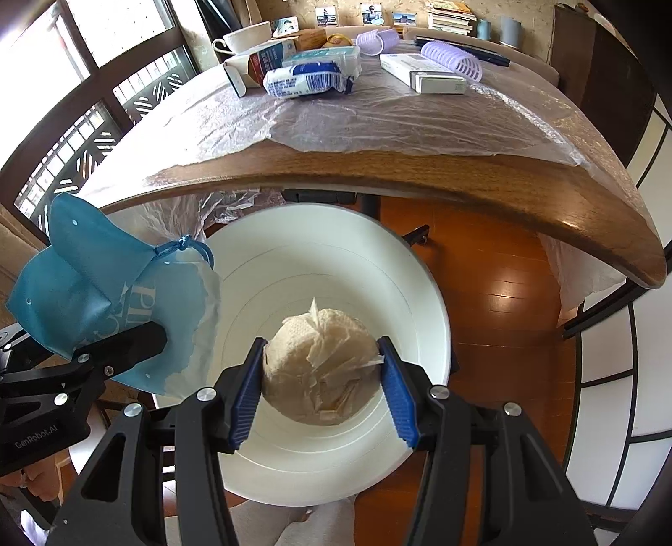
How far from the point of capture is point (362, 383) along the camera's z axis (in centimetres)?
10.4

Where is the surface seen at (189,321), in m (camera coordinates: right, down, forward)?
(-0.073, 0.020, 0.126)

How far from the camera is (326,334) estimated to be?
4.07 inches

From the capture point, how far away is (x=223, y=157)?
0.16m

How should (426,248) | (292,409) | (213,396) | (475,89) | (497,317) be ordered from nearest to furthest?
(213,396), (292,409), (475,89), (497,317), (426,248)

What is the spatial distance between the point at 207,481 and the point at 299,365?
5.9 centimetres

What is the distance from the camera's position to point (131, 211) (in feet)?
1.18

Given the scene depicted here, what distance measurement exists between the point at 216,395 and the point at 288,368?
3.2 cm

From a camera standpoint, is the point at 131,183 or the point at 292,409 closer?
the point at 292,409

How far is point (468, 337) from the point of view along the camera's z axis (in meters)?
0.84

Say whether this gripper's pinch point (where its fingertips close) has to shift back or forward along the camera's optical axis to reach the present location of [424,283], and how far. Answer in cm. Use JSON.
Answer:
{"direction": "forward", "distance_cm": 6.3}

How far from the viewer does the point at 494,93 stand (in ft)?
0.52

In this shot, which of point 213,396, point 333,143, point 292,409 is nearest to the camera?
point 213,396

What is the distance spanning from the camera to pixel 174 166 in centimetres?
17.4

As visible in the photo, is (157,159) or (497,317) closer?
(157,159)

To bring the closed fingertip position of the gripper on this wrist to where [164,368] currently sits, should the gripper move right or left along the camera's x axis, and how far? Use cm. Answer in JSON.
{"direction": "left", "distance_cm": 8.5}

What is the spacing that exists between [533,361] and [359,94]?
1071 millimetres

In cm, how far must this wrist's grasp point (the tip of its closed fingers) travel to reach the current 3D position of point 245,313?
20.4

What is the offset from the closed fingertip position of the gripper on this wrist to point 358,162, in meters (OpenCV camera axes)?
(0.018, -0.104, 0.003)

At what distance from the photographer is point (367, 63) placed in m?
0.22

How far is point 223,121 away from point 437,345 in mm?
267

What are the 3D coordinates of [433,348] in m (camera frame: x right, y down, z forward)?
(0.085, 0.050, 0.184)

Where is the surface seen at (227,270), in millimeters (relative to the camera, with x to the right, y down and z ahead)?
(-114, -16, 292)

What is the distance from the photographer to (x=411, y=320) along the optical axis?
0.21 metres

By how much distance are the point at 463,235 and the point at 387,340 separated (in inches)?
43.60

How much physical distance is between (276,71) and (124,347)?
23.6 centimetres
